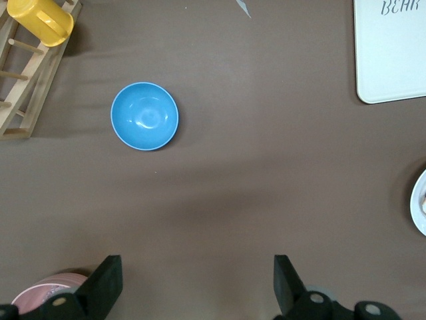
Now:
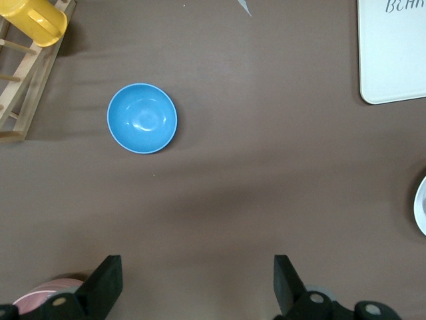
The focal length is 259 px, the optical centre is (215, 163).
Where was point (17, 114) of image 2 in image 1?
[24, 112]
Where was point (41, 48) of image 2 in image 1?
[48, 48]
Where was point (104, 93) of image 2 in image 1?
[107, 92]
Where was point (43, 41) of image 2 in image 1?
[50, 41]
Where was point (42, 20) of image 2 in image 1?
[50, 21]
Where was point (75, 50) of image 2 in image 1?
[81, 50]
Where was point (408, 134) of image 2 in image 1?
[404, 133]
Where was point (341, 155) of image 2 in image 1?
[339, 153]
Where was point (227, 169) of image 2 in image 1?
[227, 167]
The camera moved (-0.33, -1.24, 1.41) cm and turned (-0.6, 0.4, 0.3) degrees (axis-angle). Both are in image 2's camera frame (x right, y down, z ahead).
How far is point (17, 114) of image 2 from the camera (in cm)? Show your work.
In image 1: (24, 112)
Lens distortion: small
With the camera's turn undone = (24, 112) rotated by (0.6, -0.4, -0.3) degrees = (21, 110)
Disparity in x = 21 − 17 = 4 px, too small to triangulate
Depth by eye ≈ 53.5 cm
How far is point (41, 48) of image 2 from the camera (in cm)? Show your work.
In image 1: (48, 48)
Lens distortion: small
With the camera's turn undone = (48, 48) rotated by (0.6, -0.4, -0.3) degrees = (44, 45)
Disparity in x = 44 − 41 = 3 px, too small to triangulate
Depth by eye ≈ 46.9 cm
